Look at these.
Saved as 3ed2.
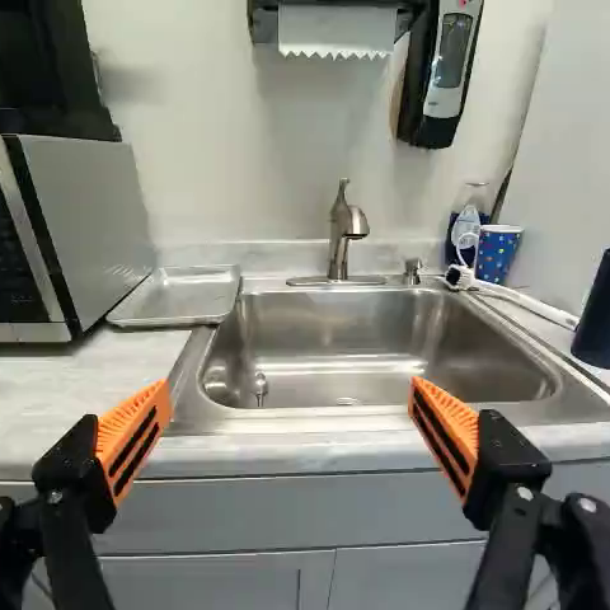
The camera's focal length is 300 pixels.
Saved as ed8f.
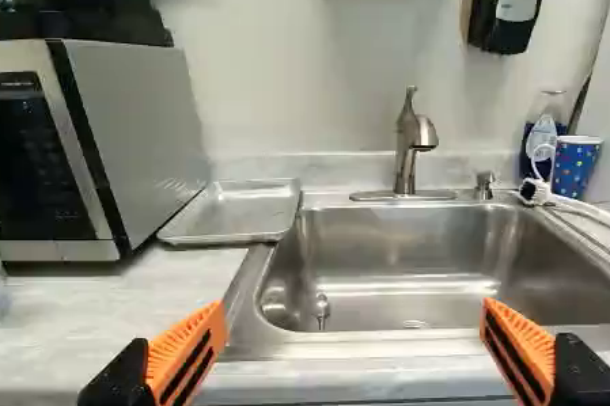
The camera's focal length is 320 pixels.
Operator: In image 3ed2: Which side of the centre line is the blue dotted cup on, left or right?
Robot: right
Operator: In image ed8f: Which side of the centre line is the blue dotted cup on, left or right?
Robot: right
